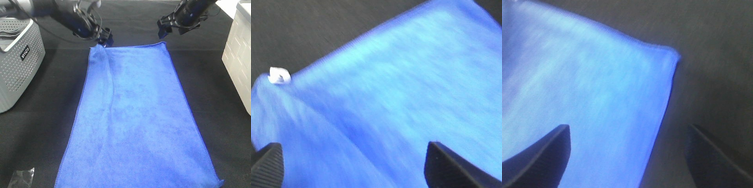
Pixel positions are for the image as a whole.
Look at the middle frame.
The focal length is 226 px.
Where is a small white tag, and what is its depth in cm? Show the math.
Position in the image: (279, 75)
Edge pixels: (270, 74), (290, 76)
Size in the image = √((290 - 270)² + (76 - 74)²) = 20 px
True size ≈ 2.2 cm
Distance from the camera = focal length · true size / size in the image = 226 · 2.2 / 20 = 24.9 cm
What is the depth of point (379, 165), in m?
0.229
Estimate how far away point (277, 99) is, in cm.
24.7
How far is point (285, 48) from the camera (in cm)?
27.5
